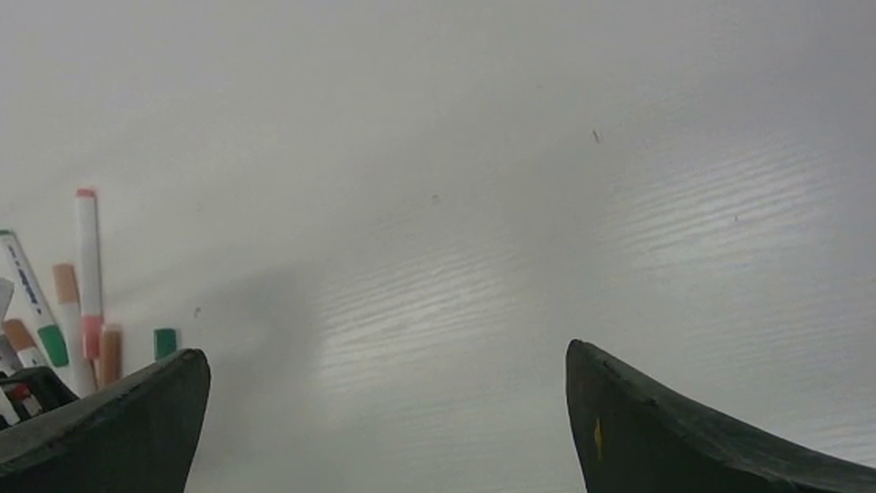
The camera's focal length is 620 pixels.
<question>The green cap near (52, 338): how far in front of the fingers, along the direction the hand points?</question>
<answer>about 17.4cm</answer>
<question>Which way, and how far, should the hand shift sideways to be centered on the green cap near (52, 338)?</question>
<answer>25.1cm left</answer>
